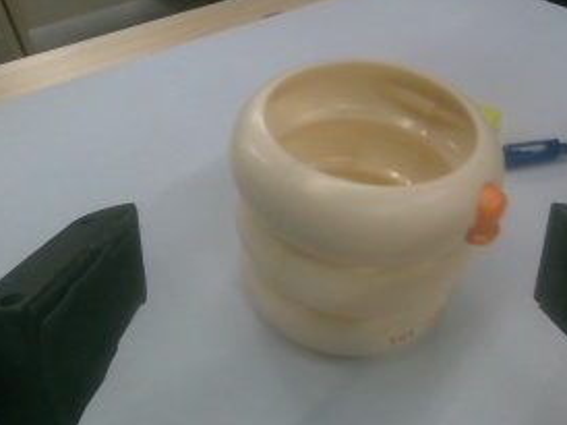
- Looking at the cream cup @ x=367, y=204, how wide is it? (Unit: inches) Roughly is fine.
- 4 in
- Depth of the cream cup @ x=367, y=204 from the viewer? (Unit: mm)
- 136 mm
